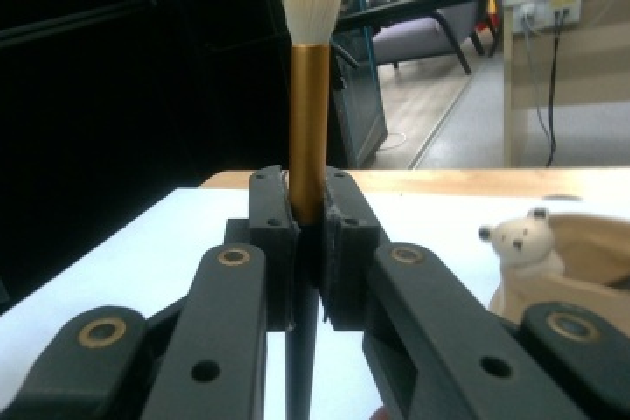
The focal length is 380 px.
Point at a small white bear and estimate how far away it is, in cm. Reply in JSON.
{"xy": [522, 238], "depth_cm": 19.2}
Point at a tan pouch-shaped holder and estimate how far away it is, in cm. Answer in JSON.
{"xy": [597, 240], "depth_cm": 22.3}
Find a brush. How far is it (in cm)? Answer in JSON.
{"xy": [308, 56], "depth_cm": 8.6}
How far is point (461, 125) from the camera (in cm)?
217.4
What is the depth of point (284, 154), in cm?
157.5
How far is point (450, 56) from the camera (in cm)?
354.2
